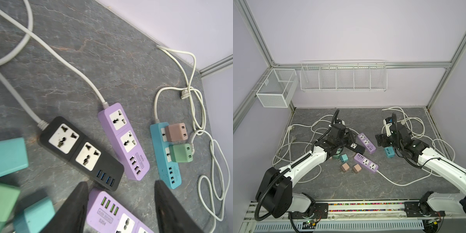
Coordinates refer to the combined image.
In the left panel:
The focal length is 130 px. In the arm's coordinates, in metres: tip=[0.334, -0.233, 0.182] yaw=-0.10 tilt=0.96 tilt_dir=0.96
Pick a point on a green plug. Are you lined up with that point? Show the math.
Green plug: pixel (182, 152)
Where the gripper would land if lowered straight down: (61, 174)
Gap right in the picture ≈ 0.259 m
Gap up in the picture ≈ 0.039 m
Picture right, in the arm's axes = (cos(yaw), sin(yaw)) = (cos(-0.10), sin(-0.10)) = (0.995, -0.100)
Picture up, in the arm's axes = (-sin(yaw), cos(yaw)) = (0.100, 0.995)
Move = gap right × picture right + gap up × picture up = 0.259 × (0.995, -0.100) + 0.039 × (0.100, 0.995) = (0.262, 0.013) m
New position = tip + move = (0.334, -0.233) + (0.262, 0.013) = (0.596, -0.220) m
Length of the move = √(0.262² + 0.013²) = 0.262 m
Lined up (within 0.02 m)? 0.262 ≥ 0.02, so no
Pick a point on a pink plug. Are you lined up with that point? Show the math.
Pink plug: pixel (175, 132)
Where the gripper would land if lowered straight down: (61, 174)
Gap right in the picture ≈ 0.248 m
Gap up in the picture ≈ 0.086 m
Picture right, in the arm's axes = (cos(yaw), sin(yaw)) = (cos(-0.10), sin(-0.10)) = (0.995, -0.100)
Picture up, in the arm's axes = (-sin(yaw), cos(yaw)) = (0.100, 0.995)
Move = gap right × picture right + gap up × picture up = 0.248 × (0.995, -0.100) + 0.086 × (0.100, 0.995) = (0.255, 0.061) m
New position = tip + move = (0.334, -0.233) + (0.255, 0.061) = (0.589, -0.172) m
Length of the move = √(0.255² + 0.061²) = 0.262 m
Lined up (within 0.02 m)? 0.262 ≥ 0.02, so no
